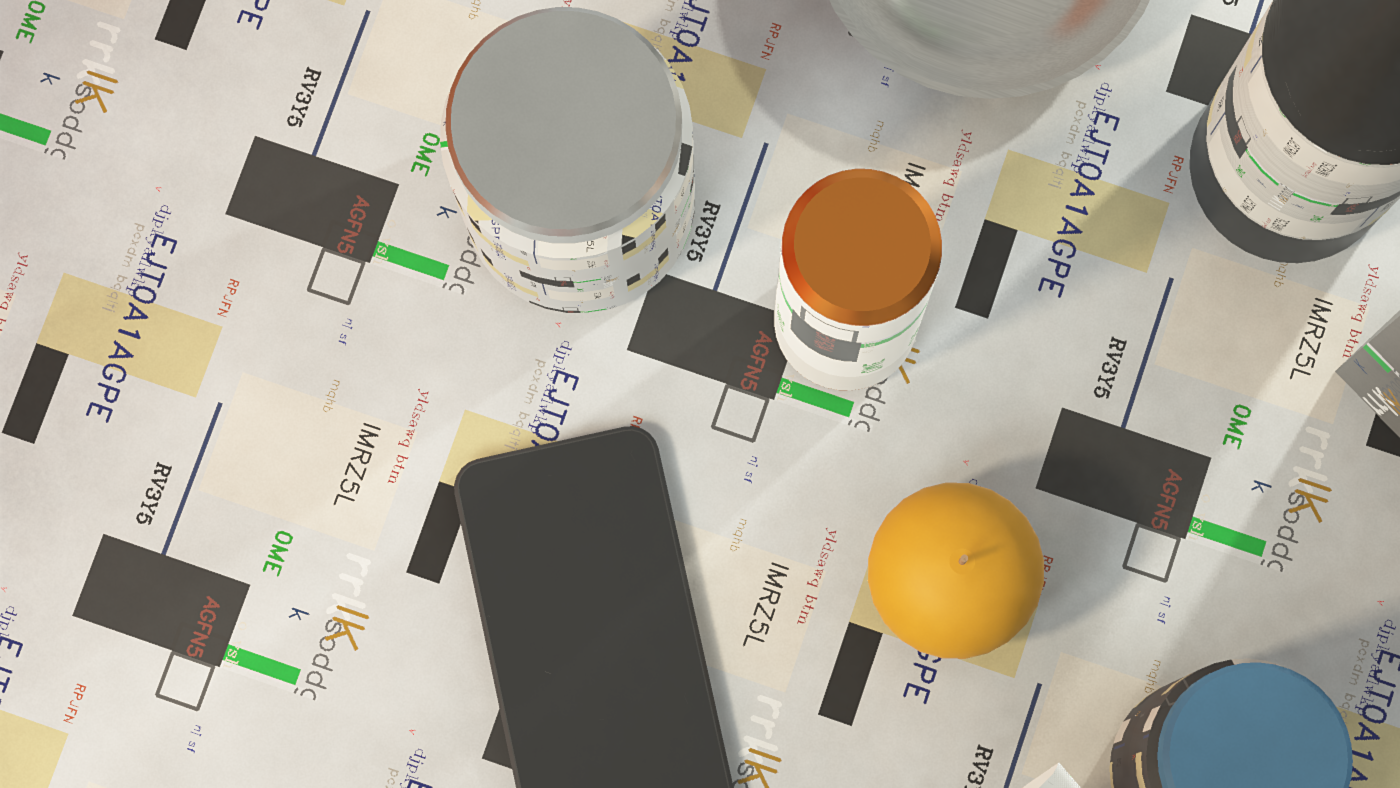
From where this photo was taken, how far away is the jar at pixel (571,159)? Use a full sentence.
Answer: Along the camera's viewing axis, the jar at pixel (571,159) is 984 millimetres out.
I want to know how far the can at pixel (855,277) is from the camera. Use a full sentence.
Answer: The z-distance from the camera to the can at pixel (855,277) is 964 millimetres.
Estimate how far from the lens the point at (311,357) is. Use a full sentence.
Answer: The depth of the point at (311,357) is 1097 millimetres.
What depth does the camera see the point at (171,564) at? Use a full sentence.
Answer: The point at (171,564) appears at a camera distance of 1085 millimetres.
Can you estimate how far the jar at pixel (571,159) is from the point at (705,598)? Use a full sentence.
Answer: As the crow flies, the point at (705,598) to the jar at pixel (571,159) is 187 millimetres.
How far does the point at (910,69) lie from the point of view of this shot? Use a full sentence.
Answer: In camera coordinates, the point at (910,69) has a depth of 1088 millimetres.
